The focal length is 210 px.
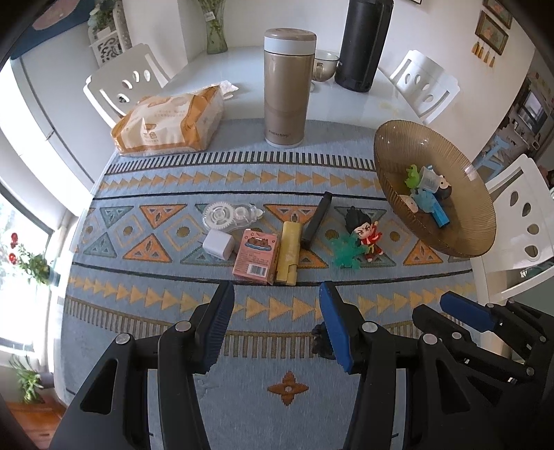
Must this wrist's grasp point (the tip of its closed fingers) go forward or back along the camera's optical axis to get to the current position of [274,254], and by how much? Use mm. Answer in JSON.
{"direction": "forward", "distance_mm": 111}

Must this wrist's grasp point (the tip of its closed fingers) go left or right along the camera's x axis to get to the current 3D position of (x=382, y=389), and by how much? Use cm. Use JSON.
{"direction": "right", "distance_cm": 3.3}

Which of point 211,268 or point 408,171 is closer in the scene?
point 211,268

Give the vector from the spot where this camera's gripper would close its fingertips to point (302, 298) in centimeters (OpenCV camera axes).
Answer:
(3.3, 4.3, 10.6)

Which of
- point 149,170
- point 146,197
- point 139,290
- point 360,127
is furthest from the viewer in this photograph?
point 360,127

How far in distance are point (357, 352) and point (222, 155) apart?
1.110 feet

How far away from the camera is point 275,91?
0.252 meters

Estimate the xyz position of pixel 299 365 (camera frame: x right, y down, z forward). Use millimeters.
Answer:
(27, 149, 201)

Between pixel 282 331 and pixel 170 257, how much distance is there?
16.8 cm

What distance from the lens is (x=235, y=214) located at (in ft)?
0.883

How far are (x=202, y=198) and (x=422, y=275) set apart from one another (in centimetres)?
33.8

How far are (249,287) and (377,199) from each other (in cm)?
23.0

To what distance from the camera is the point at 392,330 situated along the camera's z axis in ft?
0.707

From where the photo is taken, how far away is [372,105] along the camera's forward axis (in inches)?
17.53

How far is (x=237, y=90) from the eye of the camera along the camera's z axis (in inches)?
17.64

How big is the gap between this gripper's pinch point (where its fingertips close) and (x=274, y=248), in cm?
11.2

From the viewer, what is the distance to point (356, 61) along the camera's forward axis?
387mm

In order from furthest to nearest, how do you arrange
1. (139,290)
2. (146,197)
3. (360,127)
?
(360,127) → (146,197) → (139,290)

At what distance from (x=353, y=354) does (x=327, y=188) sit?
269 millimetres

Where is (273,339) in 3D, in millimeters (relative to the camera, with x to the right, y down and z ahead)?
(-1, 120, 215)

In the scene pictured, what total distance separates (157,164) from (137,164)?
0.049 meters

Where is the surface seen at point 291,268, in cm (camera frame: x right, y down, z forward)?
(2.0, 4.2, 24.1)

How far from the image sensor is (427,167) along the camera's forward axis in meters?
0.319

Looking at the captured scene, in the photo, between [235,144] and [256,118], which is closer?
[235,144]

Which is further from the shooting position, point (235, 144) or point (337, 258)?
point (235, 144)

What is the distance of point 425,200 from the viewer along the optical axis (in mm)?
281

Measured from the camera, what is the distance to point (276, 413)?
173 mm
